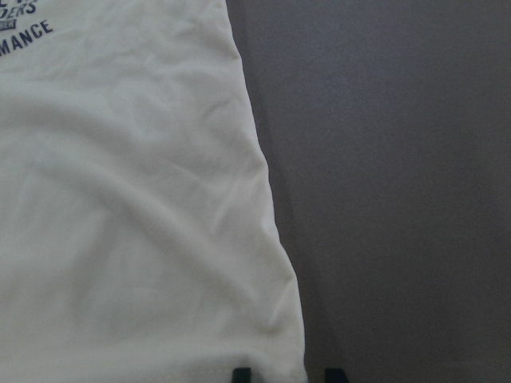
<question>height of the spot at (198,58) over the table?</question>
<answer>About 0.0 cm.</answer>
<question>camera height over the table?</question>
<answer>About 17.7 cm.</answer>
